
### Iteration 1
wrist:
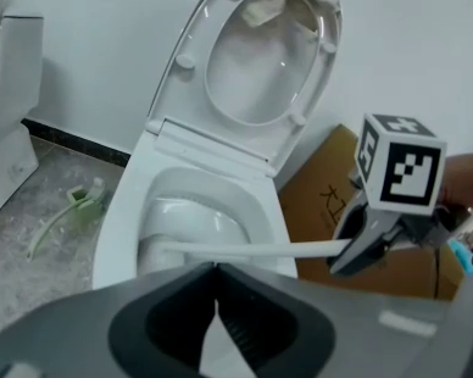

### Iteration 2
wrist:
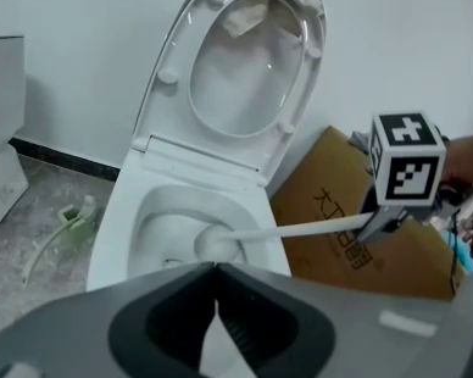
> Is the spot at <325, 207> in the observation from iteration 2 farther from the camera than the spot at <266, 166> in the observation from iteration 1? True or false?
true
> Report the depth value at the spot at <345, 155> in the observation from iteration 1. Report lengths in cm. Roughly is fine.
71
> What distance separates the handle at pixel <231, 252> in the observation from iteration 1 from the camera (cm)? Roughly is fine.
27
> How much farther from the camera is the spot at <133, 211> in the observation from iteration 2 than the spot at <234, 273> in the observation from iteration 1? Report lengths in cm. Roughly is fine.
19
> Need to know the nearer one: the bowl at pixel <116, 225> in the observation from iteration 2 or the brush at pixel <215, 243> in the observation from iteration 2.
bowl
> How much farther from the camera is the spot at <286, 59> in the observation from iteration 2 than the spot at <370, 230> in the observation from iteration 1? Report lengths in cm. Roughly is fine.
21
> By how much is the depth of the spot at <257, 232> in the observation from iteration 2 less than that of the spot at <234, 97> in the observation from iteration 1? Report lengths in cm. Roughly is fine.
6
